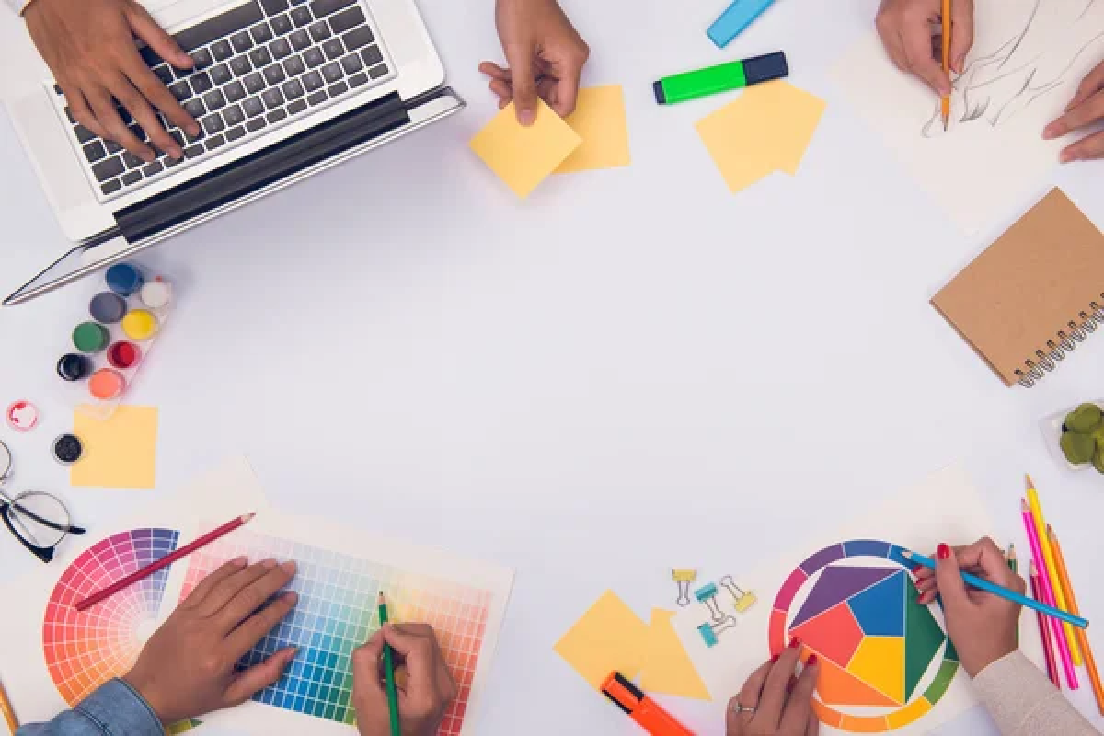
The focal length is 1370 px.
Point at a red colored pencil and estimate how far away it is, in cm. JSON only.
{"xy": [162, 562], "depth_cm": 121.1}
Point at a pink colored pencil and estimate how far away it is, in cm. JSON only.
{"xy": [1047, 595], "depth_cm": 121.4}
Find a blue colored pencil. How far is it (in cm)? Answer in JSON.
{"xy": [1005, 593], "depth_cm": 118.3}
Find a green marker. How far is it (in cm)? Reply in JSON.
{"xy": [720, 78], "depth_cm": 120.9}
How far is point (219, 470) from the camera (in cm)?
121.7
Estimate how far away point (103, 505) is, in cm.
121.4
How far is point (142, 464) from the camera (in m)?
1.22
